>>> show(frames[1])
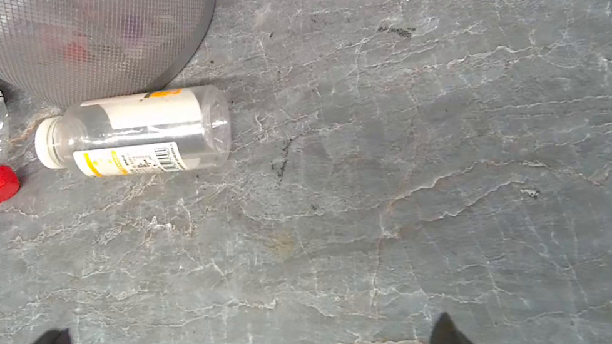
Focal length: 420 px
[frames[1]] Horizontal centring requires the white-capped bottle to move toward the right.
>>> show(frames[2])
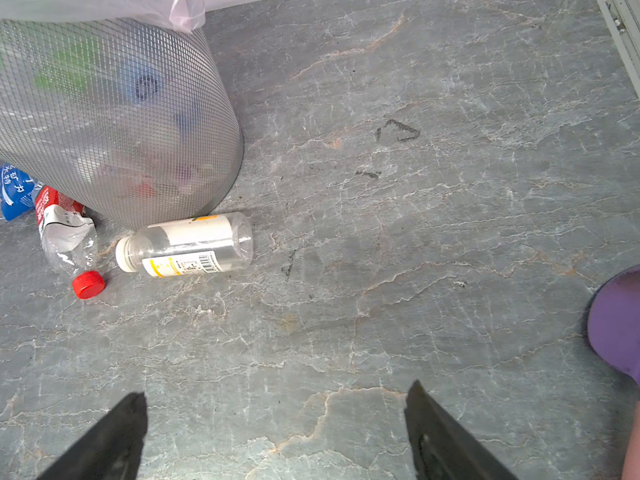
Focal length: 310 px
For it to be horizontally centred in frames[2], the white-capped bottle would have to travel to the right.
